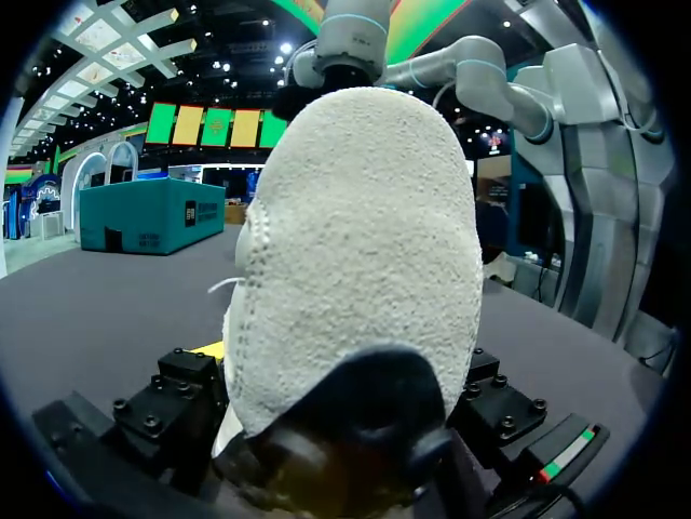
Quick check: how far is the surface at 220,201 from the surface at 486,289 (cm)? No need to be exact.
~70 cm
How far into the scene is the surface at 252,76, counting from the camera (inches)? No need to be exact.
152 in or so.
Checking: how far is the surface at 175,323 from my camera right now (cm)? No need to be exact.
I'd estimate 15 cm.
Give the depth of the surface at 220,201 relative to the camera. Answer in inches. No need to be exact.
That's 24 in.
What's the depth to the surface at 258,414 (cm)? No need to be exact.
The depth is 4 cm.
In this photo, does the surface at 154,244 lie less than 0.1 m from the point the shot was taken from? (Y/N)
N.
